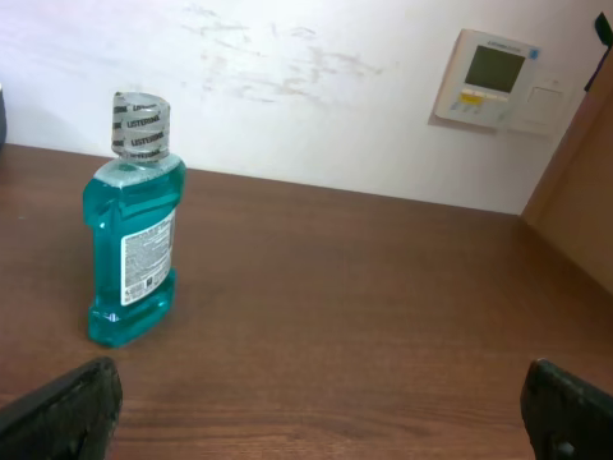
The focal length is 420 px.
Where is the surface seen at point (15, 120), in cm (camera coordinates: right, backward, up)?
(-37.4, -54.1, 14.1)

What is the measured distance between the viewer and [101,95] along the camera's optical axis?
0.540m

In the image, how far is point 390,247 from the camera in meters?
0.530

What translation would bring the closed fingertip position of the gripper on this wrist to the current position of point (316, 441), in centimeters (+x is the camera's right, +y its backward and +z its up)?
(0.4, -17.9, -10.5)

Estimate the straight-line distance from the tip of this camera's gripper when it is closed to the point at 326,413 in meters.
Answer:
0.221

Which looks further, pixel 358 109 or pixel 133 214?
pixel 358 109

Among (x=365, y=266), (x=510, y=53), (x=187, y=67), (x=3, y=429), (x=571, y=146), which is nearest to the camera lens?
(x=3, y=429)

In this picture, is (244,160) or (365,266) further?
(244,160)

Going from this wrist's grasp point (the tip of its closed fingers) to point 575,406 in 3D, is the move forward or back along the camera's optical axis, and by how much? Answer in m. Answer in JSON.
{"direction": "back", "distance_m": 0.020}

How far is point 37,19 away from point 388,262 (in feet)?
1.642

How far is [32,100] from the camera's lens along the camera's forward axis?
0.531 metres

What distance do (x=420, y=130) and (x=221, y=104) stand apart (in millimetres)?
301

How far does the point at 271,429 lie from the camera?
0.274 meters

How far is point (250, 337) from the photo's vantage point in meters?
0.342

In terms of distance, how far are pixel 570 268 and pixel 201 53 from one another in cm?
59.9

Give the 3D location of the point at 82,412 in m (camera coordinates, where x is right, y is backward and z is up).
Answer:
(-0.044, -0.082, -0.035)

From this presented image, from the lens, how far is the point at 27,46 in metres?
0.500

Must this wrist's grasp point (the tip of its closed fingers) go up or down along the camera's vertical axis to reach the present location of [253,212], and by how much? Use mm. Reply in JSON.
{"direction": "up", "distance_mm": 57}

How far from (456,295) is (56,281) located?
39.7 centimetres

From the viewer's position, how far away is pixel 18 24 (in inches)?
19.18

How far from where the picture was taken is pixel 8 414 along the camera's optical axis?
6.7 centimetres

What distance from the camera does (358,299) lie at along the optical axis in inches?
16.51

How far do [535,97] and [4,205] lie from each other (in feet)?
2.375

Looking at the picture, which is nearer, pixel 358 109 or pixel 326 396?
pixel 326 396

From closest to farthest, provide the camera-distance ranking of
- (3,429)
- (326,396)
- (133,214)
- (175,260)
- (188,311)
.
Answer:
1. (3,429)
2. (133,214)
3. (326,396)
4. (188,311)
5. (175,260)

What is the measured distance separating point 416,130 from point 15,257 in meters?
0.532

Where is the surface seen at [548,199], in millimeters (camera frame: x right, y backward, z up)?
(421, -704, 52)
